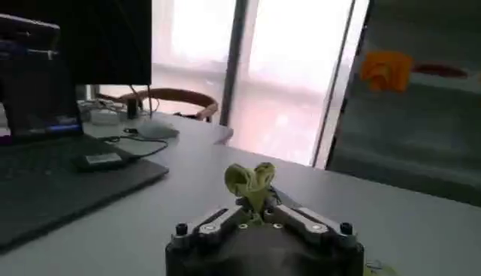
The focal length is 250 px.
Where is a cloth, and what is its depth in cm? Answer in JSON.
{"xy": [386, 65], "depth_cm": 97.9}
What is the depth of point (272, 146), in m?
1.794
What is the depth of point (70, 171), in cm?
38.8
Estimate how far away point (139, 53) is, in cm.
84.9
